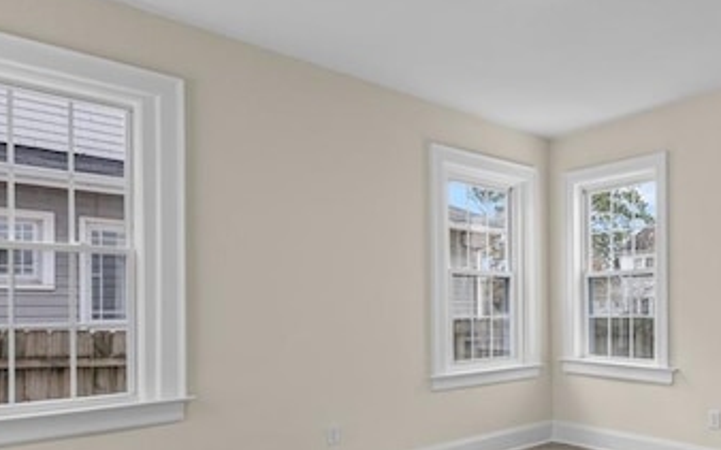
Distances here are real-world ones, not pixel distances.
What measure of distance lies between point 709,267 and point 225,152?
3.18 m

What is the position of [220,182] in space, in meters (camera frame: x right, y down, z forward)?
(-0.72, -0.21, 3.63)

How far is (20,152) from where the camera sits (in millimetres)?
3246

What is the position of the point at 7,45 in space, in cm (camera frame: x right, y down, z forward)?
(-148, -75, 316)

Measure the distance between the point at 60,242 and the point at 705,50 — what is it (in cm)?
354

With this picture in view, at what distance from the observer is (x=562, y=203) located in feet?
16.5

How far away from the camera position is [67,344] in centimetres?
323

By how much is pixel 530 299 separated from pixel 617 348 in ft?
2.71

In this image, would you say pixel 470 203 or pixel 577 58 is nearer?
pixel 577 58

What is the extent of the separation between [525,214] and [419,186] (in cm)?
117

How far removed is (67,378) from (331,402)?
1408mm

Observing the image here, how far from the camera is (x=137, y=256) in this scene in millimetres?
3415

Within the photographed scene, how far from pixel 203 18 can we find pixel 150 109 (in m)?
0.55

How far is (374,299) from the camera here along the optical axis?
13.6 feet

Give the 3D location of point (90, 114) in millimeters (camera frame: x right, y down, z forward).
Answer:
(-1269, -514, 3438)

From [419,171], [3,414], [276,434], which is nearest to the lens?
[3,414]

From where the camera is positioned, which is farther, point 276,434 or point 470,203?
point 470,203

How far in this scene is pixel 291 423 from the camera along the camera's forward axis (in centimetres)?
369

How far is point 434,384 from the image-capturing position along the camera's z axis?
4303 millimetres

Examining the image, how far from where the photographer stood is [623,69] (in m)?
3.73

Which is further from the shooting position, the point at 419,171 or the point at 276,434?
the point at 419,171

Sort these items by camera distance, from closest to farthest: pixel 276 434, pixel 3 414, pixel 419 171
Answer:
1. pixel 3 414
2. pixel 276 434
3. pixel 419 171

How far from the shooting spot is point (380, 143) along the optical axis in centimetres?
430
